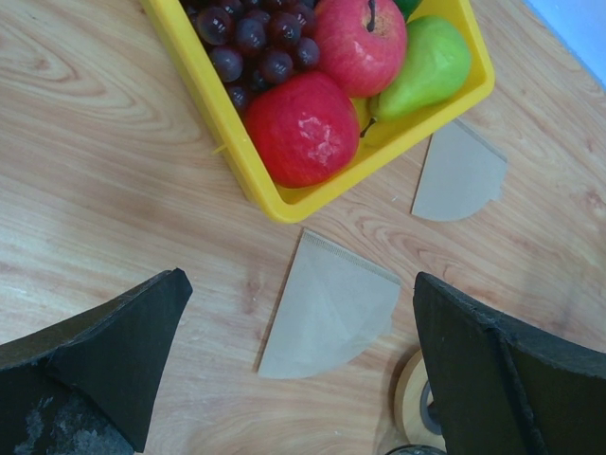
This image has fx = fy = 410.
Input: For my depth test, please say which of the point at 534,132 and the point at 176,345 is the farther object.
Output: point at 534,132
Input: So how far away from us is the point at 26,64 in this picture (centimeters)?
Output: 24.2
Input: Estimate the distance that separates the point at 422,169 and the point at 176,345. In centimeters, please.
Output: 27.0
